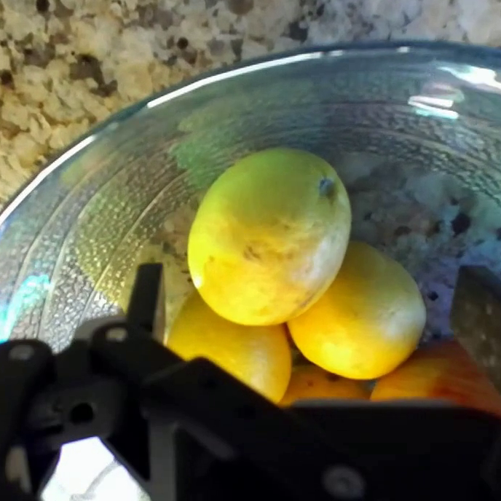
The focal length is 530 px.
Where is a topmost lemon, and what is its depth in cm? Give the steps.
Position in the image: (271, 223)
Endpoints: (236, 323), (302, 151)
Size in the image = √((302 - 236)² + (323 - 151)²) = 184 px
True size ≈ 6.6 cm
Depth = focal length · true size / size in the image = 530 · 6.6 / 184 = 19.0 cm
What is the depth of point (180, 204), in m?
0.251
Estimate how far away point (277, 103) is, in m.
0.168
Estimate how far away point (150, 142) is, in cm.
16.7
